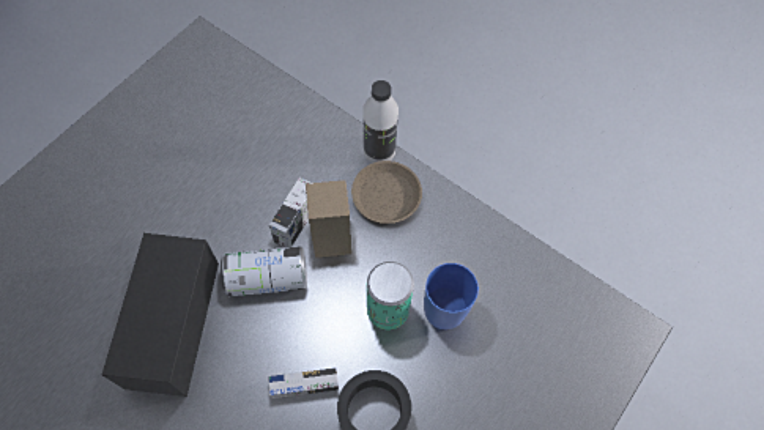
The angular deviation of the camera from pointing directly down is 26 deg.
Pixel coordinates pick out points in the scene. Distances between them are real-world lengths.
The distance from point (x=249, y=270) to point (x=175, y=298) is 0.111m.
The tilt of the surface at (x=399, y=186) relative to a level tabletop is 1 deg.
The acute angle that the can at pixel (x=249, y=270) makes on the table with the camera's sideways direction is 6 deg.
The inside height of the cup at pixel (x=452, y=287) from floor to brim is 0.091m.
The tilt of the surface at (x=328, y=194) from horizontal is 0 deg.
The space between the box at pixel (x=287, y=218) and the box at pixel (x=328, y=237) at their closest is 0.011m.
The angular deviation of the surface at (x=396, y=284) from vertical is 90 deg.
